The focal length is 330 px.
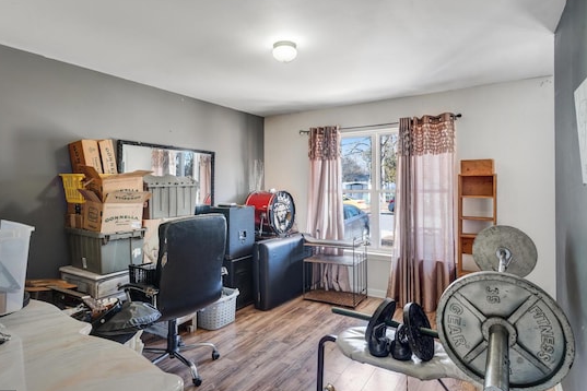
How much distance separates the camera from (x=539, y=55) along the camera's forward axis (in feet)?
8.34

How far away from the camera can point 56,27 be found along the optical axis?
203 centimetres

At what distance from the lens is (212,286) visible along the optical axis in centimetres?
245

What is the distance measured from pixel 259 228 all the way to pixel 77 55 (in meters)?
2.46

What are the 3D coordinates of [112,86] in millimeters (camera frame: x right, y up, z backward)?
(-1631, 979, -2921)

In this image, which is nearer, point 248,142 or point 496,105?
point 496,105

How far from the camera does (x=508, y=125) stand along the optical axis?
10.5ft

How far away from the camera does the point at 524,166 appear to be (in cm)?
316

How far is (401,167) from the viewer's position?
3.66 m

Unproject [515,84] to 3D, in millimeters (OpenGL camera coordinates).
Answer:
(2134, 1072, -3166)

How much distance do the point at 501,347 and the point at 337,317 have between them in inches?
106

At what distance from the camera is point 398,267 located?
12.2 ft

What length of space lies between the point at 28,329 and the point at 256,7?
1.86m

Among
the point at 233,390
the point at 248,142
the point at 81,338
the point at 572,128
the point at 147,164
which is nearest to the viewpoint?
the point at 81,338

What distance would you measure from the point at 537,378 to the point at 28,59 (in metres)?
3.38

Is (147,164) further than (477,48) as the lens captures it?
Yes

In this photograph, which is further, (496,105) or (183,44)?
(496,105)

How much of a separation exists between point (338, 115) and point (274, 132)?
38.2 inches

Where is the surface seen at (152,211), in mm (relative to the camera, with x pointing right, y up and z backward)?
(-1184, -129, -2775)

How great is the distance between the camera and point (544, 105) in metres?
3.05

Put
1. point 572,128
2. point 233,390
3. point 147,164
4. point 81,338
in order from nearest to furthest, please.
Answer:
point 81,338 < point 572,128 < point 233,390 < point 147,164

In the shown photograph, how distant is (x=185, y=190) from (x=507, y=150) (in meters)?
3.12

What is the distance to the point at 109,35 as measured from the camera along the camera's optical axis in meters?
2.14
